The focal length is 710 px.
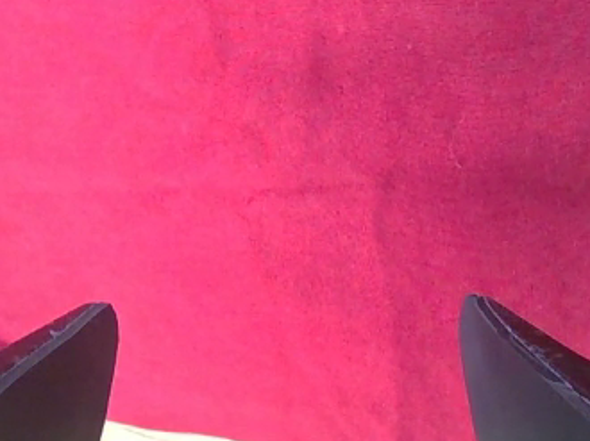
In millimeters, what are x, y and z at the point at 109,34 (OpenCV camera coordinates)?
(-66, -67, 255)

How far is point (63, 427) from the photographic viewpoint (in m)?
0.12

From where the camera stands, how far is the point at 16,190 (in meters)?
0.32

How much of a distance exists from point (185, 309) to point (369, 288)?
0.297 feet

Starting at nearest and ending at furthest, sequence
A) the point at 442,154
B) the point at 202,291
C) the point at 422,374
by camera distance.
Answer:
1. the point at 442,154
2. the point at 422,374
3. the point at 202,291

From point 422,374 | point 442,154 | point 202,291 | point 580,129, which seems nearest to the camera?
point 580,129

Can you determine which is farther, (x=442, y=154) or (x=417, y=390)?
(x=417, y=390)

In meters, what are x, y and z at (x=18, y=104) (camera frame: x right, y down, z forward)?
(-0.115, -0.048, 0.297)

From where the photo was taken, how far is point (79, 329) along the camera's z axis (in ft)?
0.41

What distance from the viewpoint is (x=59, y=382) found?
0.379 ft

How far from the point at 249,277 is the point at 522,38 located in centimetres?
13.6

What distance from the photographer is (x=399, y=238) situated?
0.23 meters

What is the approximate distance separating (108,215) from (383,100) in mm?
139

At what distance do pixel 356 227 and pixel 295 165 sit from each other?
29mm

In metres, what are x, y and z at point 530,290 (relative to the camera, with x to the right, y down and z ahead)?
(0.071, 0.021, 0.213)

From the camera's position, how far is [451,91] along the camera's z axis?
200 mm

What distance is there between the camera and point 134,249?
29.8cm

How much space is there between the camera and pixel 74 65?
0.27 meters

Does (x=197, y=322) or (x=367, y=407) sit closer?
(x=367, y=407)

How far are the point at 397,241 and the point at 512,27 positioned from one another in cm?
7.8

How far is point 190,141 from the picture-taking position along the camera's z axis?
0.843 ft

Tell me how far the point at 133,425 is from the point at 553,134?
256 millimetres
